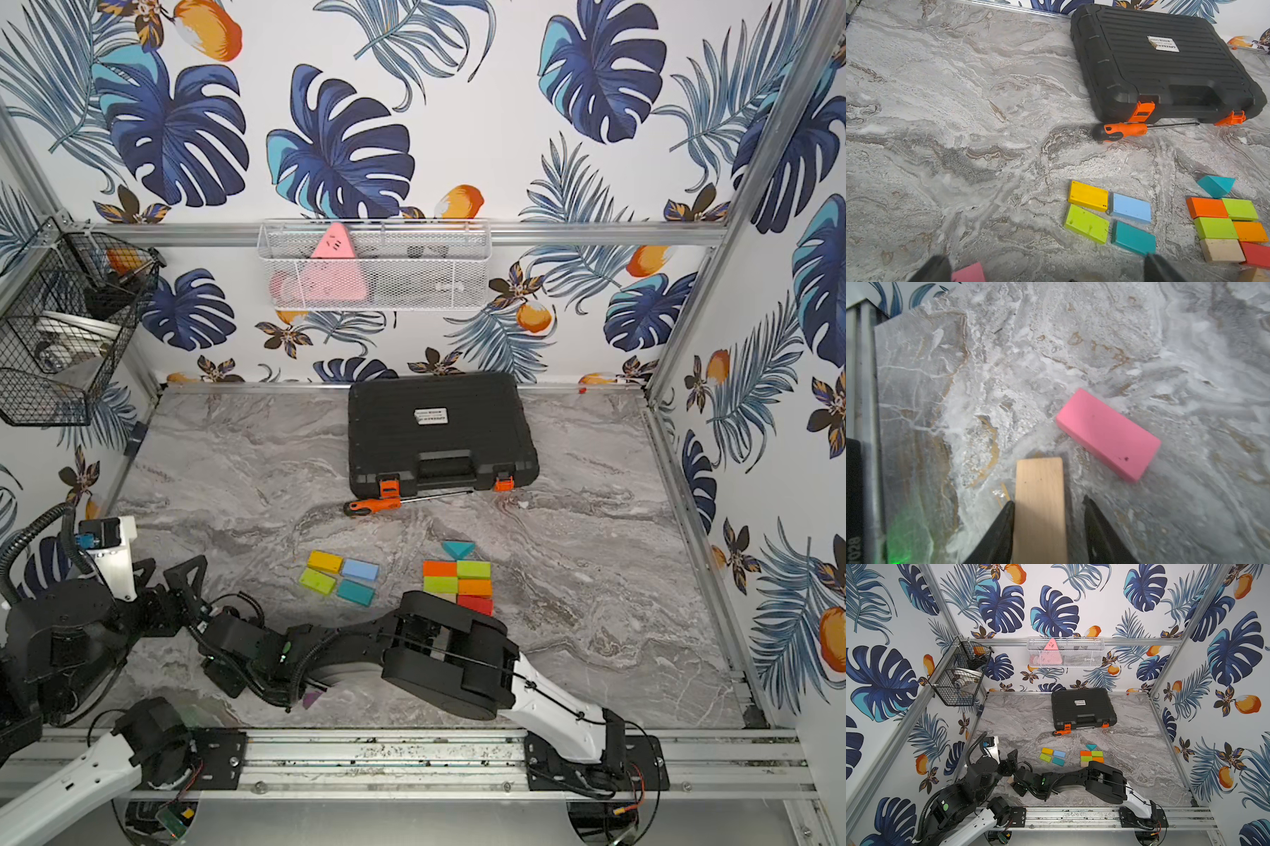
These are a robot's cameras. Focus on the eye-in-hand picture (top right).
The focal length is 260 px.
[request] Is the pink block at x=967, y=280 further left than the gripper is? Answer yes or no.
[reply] yes
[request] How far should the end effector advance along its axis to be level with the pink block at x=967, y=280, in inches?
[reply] It's 5.2 inches.
